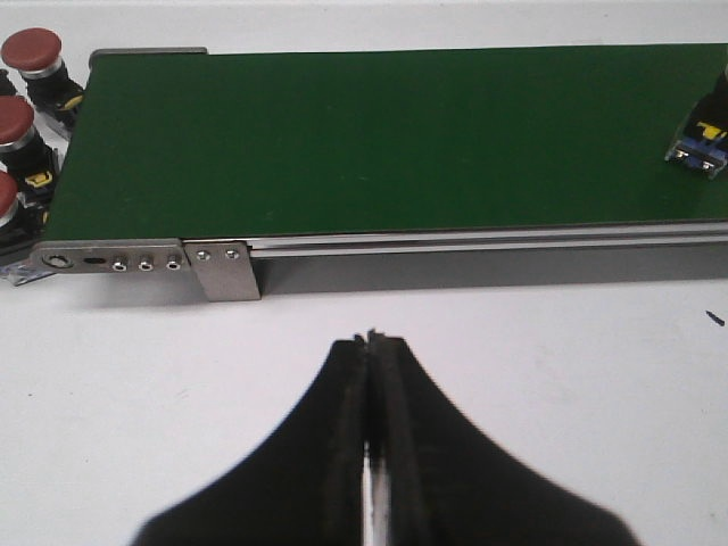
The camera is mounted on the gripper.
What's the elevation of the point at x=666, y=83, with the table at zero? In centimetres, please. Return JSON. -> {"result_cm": 7.1}
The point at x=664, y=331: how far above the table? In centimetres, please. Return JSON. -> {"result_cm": 0.0}
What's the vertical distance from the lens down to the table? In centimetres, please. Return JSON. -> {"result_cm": 33.0}
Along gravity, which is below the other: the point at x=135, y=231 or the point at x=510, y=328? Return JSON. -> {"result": "point at x=510, y=328"}
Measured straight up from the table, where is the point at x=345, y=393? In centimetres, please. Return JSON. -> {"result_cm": 23.6}
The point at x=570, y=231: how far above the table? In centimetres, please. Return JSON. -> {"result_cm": 6.7}
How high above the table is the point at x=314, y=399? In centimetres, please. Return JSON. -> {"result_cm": 23.8}
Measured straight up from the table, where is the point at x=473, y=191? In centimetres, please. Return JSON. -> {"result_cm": 7.0}
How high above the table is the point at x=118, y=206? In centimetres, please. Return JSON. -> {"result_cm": 7.0}
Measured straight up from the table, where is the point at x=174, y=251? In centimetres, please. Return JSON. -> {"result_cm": 6.6}
